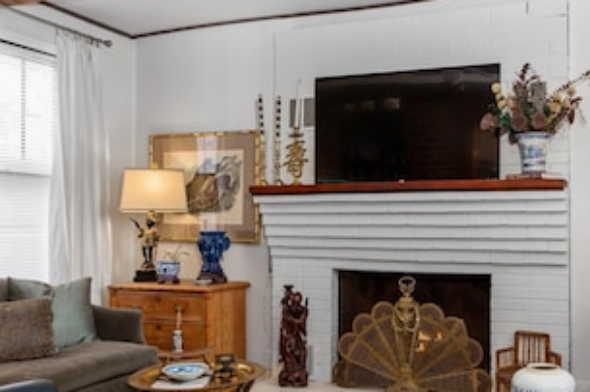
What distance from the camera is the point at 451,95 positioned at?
3.68 m

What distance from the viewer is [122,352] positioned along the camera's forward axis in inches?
138

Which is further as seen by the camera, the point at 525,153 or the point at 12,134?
the point at 12,134

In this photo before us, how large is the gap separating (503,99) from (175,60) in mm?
2542

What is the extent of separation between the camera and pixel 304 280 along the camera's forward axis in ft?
13.3

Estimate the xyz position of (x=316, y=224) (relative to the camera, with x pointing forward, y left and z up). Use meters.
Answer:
(3.94, -0.15, -0.19)

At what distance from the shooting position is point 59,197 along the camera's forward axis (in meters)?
4.39

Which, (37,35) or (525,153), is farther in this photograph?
(37,35)

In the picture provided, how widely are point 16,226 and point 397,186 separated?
95.5 inches

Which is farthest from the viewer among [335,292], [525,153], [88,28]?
[88,28]

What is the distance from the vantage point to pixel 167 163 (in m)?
4.80

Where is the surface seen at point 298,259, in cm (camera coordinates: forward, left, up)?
(409, -4, -42)

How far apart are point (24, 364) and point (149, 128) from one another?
2.17 metres

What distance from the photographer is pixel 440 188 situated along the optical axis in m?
3.42

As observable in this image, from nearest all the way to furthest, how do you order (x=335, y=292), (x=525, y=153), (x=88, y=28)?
1. (x=525, y=153)
2. (x=335, y=292)
3. (x=88, y=28)

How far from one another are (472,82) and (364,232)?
1.11 meters

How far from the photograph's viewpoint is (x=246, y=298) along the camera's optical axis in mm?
4378

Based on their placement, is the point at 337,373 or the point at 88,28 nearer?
the point at 337,373

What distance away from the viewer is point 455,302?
364 centimetres

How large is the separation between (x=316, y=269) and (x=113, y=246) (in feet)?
5.36

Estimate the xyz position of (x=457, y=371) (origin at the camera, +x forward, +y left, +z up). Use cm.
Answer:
(348, -96, -104)

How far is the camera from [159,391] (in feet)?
8.94

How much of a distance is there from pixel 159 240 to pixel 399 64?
2104 mm
